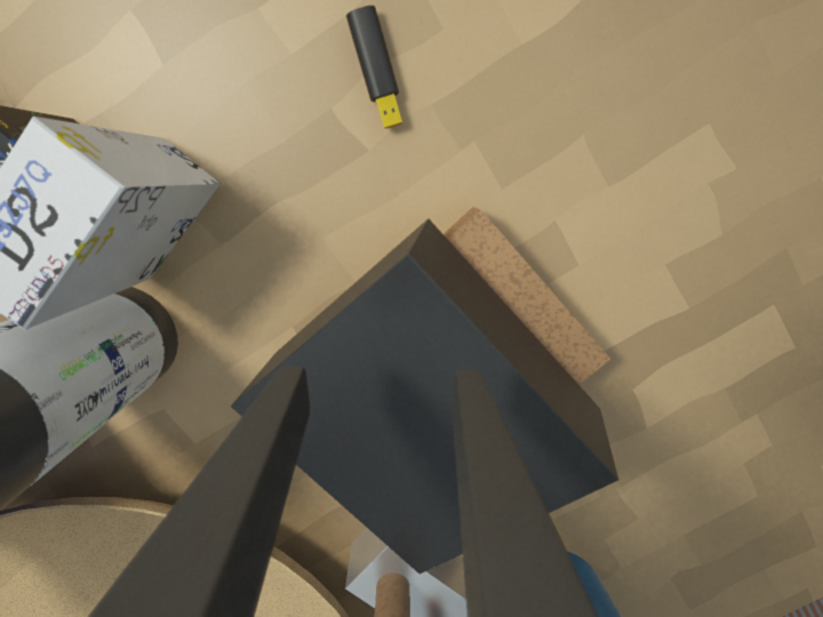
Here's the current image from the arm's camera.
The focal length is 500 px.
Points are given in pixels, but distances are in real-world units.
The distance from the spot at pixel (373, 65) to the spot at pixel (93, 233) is 12 centimetres.
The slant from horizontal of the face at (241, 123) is 0°.
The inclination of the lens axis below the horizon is 75°.
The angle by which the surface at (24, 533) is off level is 22°.
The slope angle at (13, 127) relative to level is 90°.
